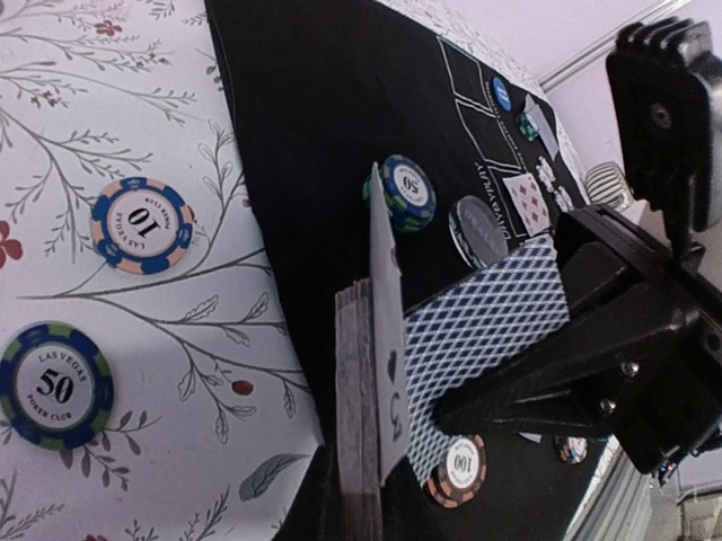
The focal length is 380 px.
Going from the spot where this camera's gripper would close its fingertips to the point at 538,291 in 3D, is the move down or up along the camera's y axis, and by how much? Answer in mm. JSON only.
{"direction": "up", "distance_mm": 45}

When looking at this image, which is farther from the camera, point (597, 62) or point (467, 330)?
point (597, 62)

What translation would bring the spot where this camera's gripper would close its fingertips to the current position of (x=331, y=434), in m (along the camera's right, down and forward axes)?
(-0.011, 0.016, 0.050)

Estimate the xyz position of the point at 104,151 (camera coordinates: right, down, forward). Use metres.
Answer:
(-0.101, -0.046, 0.126)

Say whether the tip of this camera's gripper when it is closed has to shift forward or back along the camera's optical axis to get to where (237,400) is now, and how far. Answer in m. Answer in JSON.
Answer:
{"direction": "forward", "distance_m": 0.034}

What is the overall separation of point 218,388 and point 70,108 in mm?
130

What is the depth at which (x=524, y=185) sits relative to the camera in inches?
14.68

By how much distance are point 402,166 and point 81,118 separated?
164mm

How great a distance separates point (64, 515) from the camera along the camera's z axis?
7.6cm

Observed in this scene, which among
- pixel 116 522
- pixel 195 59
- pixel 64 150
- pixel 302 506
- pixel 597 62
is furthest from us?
pixel 597 62

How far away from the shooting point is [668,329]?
0.282ft

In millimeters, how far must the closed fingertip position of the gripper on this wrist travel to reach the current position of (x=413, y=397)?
24

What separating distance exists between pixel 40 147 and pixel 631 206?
769mm

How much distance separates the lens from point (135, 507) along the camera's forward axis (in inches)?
3.58

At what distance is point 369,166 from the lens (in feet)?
0.730

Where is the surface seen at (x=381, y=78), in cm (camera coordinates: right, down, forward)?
(1.8, -14.1, 26.5)

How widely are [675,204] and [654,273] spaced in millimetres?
31

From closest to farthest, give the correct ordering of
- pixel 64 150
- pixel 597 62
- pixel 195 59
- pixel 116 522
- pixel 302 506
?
pixel 302 506 → pixel 116 522 → pixel 64 150 → pixel 195 59 → pixel 597 62

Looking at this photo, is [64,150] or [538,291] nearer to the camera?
[538,291]

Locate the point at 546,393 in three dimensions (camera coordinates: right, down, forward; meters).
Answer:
(0.069, 0.047, 0.124)

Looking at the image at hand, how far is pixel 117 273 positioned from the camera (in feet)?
0.383

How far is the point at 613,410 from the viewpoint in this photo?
11.0 cm

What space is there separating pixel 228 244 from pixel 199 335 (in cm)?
4.0

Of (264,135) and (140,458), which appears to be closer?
(140,458)

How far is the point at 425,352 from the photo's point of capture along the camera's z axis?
0.099 meters

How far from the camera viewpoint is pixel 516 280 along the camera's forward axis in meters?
0.092

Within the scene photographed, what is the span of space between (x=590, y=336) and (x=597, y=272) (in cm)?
2.6
